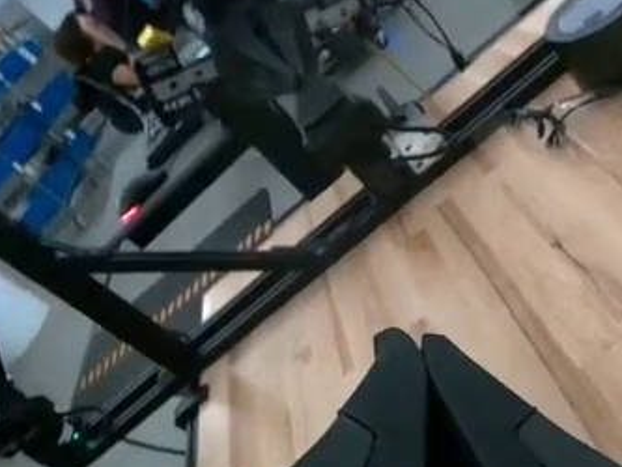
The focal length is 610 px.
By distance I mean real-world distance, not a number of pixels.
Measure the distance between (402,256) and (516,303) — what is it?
185 mm

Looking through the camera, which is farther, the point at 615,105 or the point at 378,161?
the point at 378,161

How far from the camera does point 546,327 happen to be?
0.466m

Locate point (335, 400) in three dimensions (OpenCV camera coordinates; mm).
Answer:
(24, 164, 590)

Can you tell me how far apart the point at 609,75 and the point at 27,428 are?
84.0 cm

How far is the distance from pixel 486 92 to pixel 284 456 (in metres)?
0.479

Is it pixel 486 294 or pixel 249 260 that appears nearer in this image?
pixel 486 294

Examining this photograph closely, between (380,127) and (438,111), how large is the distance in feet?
0.421

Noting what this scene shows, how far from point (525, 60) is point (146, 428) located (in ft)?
2.219

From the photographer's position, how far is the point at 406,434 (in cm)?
6.8

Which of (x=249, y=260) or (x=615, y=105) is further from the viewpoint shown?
(x=249, y=260)

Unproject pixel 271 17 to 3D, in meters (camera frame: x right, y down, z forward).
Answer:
(-0.027, -0.157, 0.456)

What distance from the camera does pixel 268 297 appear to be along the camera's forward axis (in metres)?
0.789

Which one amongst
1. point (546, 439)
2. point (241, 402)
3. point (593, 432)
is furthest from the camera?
point (241, 402)

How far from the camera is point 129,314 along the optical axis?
30.34 inches

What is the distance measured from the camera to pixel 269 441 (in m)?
0.620

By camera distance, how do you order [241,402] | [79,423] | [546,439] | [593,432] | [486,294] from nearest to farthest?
[546,439]
[593,432]
[486,294]
[241,402]
[79,423]

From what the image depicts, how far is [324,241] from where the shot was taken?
0.770 metres

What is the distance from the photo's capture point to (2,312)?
4033mm

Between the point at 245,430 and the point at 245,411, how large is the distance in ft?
0.086

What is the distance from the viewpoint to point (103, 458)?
2.869ft

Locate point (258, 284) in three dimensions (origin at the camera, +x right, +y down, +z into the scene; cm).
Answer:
(-6.8, 6.9, 82.0)

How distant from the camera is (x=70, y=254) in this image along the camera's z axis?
2.374ft
